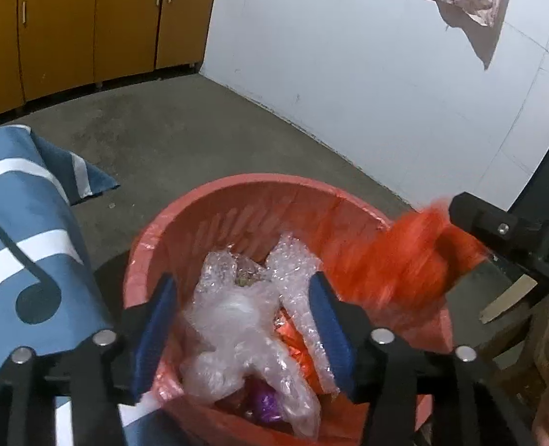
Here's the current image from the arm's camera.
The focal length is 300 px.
The camera sees the surface at 326,180 at a depth of 1.2 m.
The estimated distance from the surface at 229,158 to the surface at 215,56 is 0.9 m.
The estimated depth of the surface at 243,157 from the camera is 1.2 m.
The distance between the camera and the surface at 27,0 comes out to 0.7 m.
The distance between the lens and the surface at 231,25 is 1.5 m.
The z-distance from the camera to the surface at 215,56 is 1.6 m.
The real-world distance between the surface at 27,0 and the surface at 326,180 is approximately 1.6 m.
Along the camera's viewing axis, the surface at 229,158 is 1.2 m out.
